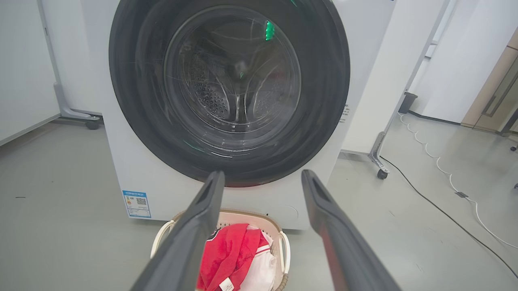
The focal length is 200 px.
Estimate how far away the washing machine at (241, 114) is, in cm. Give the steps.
Physical size ≈ 56.1 cm
Edges: (102, 114), (353, 114)
Apparent size = 353 − 102 = 251 px
Depth = focal length × physical size / apparent size = 200 × 56.1 / 251 = 44.7 cm
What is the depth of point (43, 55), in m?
0.820
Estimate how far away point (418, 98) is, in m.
2.530
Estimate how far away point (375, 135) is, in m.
1.103
